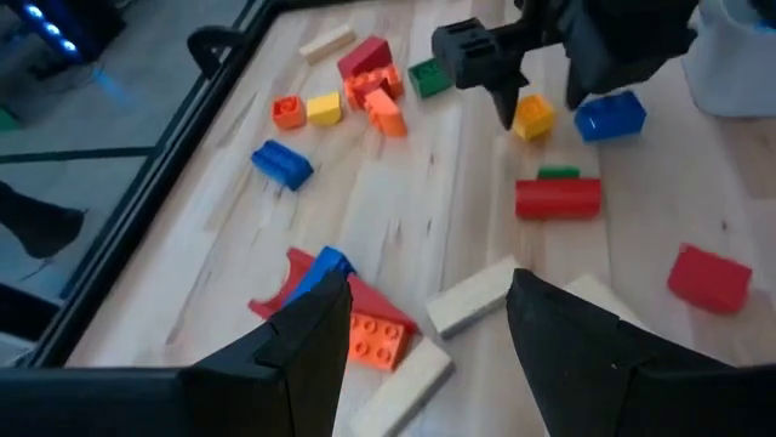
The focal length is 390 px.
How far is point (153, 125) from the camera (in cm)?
225.8
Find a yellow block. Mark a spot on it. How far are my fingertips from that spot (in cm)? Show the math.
Where the fingertips would meet: at (428, 290), depth ≈ 11.0 cm
Yellow block: at (531, 114), depth ≈ 35.6 cm
Forward = object depth - fingertip depth = 35.6 - 11.0 = 24.6 cm
Right of the fingertips ≈ 11.7 cm
Down from the fingertips ≈ -11.7 cm
Total distance = sqrt(forward^2 + right^2 + down^2) = sqrt(24.6^2 + 11.7^2 + (-11.7)^2) = 29.6 cm
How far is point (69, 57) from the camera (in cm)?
302.4
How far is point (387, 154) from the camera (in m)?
0.401
